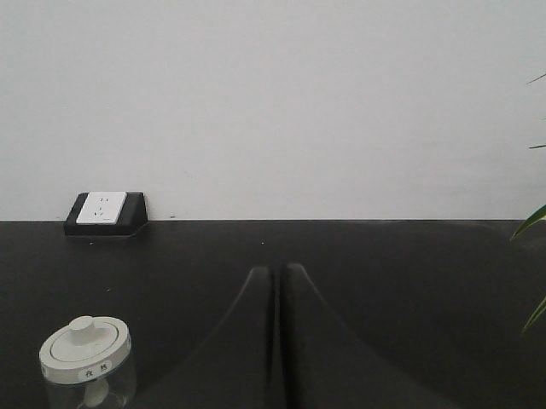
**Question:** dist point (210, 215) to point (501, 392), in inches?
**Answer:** Approximately 25.9 in.

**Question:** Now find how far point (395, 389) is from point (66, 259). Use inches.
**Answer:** Approximately 32.8 in.

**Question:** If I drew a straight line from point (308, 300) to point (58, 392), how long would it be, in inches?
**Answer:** Approximately 15.6 in.

